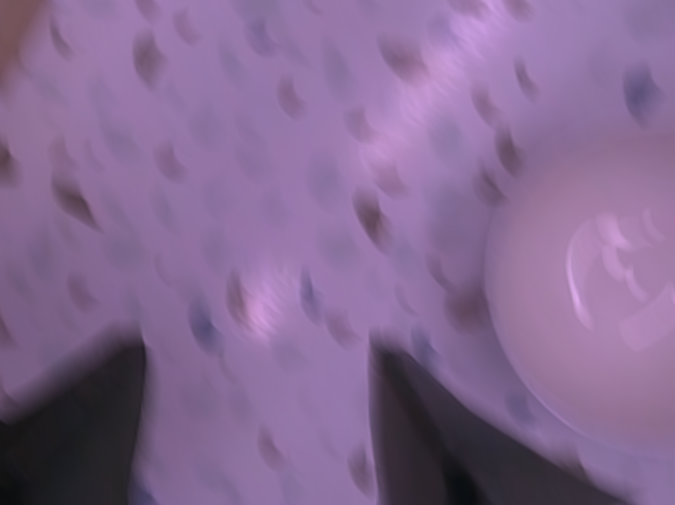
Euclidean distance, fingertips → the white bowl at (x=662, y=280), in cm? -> 24.3 cm
